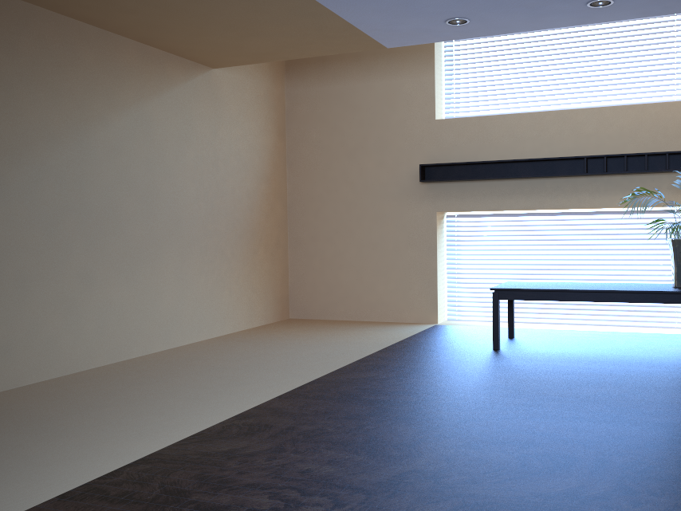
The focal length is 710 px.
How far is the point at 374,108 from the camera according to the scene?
9.02 m

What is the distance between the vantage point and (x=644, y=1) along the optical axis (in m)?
5.71

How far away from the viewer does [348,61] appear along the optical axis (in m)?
9.15

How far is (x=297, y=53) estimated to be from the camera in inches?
289

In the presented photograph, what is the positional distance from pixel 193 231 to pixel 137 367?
1.86 metres

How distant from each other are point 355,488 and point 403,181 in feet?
19.8

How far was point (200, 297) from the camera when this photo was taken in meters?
7.79

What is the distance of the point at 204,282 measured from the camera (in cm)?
786

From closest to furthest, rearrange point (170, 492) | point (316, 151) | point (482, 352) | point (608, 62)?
point (170, 492) < point (482, 352) < point (608, 62) < point (316, 151)

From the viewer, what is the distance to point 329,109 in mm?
9281

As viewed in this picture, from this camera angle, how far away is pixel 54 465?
369 cm

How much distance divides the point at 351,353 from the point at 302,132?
376 centimetres

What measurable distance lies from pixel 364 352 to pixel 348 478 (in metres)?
3.46

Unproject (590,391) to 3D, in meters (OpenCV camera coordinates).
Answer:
(1.80, 0.98, 5.02)

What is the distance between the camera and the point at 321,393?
516 centimetres

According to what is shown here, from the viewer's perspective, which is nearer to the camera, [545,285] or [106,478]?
[106,478]

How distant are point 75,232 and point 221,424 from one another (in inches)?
104

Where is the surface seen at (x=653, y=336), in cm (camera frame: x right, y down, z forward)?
(333, 87, 741)

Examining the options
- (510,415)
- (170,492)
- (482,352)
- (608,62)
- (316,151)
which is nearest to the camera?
(170,492)

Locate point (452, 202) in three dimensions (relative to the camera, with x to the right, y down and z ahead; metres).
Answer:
(1.38, -0.66, 8.65)

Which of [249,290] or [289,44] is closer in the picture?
[289,44]

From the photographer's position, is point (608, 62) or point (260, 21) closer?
point (260, 21)

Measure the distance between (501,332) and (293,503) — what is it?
17.2 ft
